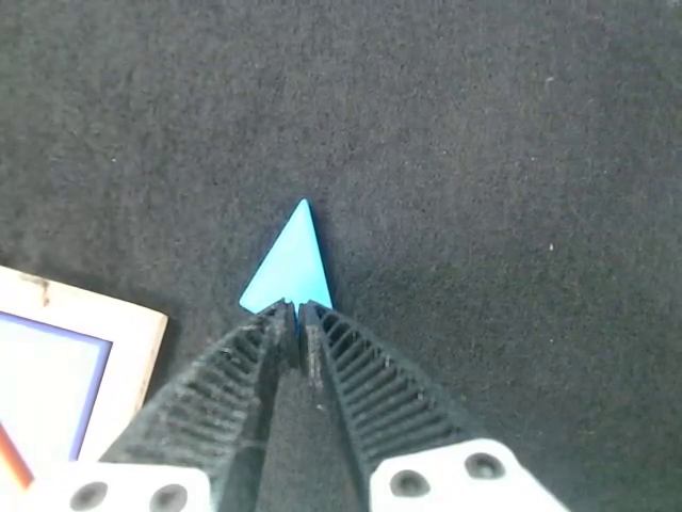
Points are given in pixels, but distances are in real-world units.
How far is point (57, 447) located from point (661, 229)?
193 millimetres

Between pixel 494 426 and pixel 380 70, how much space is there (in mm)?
114

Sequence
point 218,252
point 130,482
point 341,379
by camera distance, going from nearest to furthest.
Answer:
point 130,482 → point 341,379 → point 218,252

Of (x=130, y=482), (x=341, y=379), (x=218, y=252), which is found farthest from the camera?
(x=218, y=252)

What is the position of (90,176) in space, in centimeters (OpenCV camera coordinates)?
(-7.1, -2.1, 14.1)

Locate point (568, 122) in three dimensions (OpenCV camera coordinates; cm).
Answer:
(7.2, -3.9, 15.1)

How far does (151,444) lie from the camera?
0.265 ft

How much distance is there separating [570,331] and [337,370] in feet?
0.290

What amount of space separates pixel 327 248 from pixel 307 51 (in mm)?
59

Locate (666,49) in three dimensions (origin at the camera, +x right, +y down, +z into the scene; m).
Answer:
(0.105, -0.063, 0.153)

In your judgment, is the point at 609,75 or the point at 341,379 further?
the point at 609,75

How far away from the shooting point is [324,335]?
113mm

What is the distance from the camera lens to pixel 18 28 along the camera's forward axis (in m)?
0.139

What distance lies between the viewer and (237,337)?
0.109 meters

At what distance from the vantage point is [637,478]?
0.501ft

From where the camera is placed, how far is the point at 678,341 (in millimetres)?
154

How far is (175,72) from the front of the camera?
0.142 m

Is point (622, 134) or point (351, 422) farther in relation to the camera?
point (622, 134)

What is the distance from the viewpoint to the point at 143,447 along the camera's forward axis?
8.0 centimetres

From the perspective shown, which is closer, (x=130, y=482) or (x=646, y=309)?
(x=130, y=482)

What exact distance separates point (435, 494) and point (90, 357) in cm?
10.9

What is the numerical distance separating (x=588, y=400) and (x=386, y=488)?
108 mm

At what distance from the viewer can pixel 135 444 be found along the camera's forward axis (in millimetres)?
81
